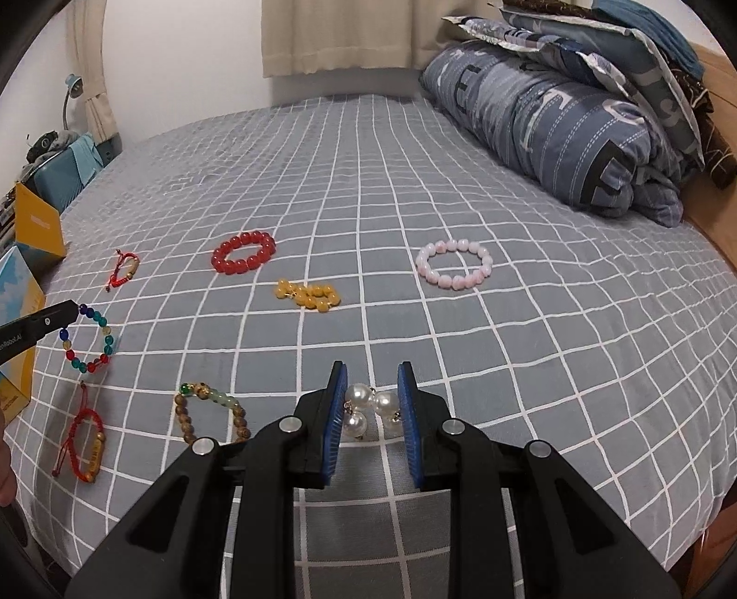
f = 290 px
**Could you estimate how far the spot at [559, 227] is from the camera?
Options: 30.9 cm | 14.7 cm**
30.9 cm

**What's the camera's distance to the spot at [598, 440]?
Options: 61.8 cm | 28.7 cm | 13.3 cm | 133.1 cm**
13.3 cm

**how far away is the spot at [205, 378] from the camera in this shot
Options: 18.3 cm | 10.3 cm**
18.3 cm

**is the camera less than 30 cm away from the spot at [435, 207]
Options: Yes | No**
No

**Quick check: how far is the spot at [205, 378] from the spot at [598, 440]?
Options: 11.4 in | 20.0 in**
11.4 in

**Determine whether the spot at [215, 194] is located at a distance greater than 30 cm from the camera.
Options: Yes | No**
Yes

